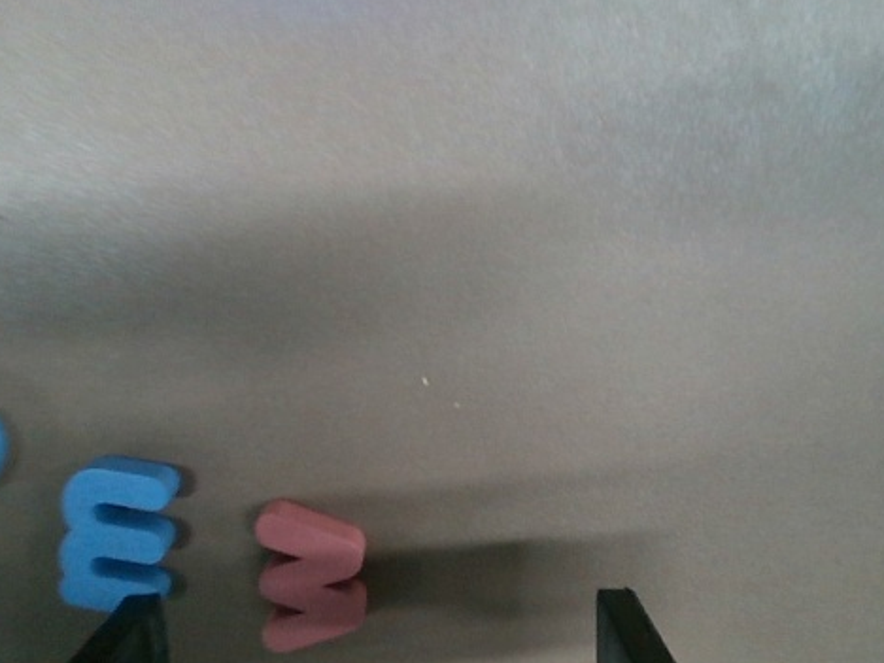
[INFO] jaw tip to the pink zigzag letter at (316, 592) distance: 1.8 cm
